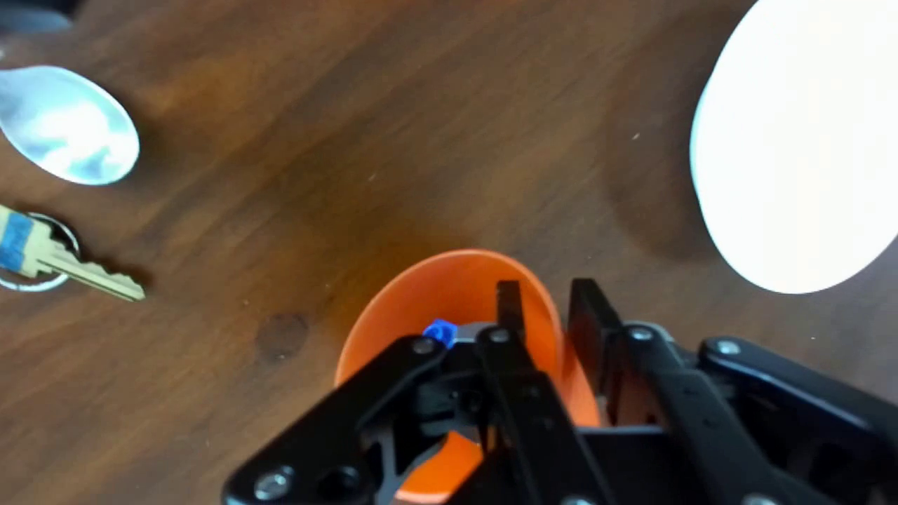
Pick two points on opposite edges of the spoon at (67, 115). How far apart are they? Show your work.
Physical span: about 3.0 cm
Endpoints: (42, 168), (86, 79)
Span in the image = sqrt((86 - 42)^2 + (168 - 79)^2) = 99 px
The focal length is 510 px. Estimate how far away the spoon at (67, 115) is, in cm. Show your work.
Distance from the camera = focal length * physical span / span in the image = 510 * 3.0 / 99 = 15.5 cm
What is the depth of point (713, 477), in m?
0.074
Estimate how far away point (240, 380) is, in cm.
19.8
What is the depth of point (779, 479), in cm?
7.4
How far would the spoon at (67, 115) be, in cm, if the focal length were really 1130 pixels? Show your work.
Distance from the camera = focal length * physical span / span in the image = 1130 * 3.0 / 99 = 34.2 cm
